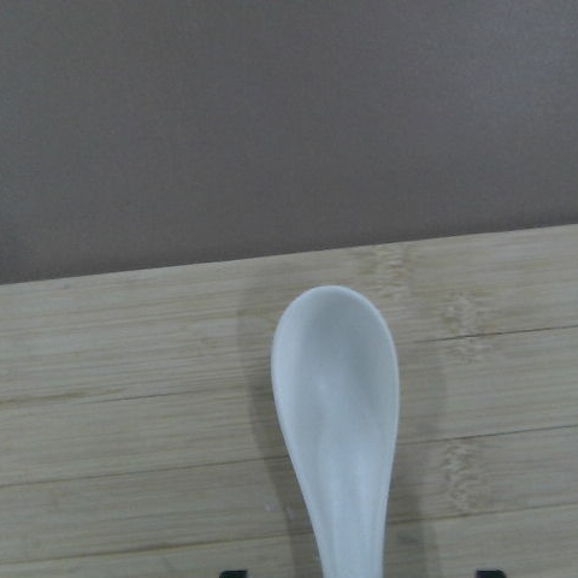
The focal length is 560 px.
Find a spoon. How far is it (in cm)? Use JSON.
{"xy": [334, 358], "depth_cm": 16.7}
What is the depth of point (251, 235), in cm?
20.1
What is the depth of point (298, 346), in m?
0.167
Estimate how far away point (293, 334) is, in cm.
16.8
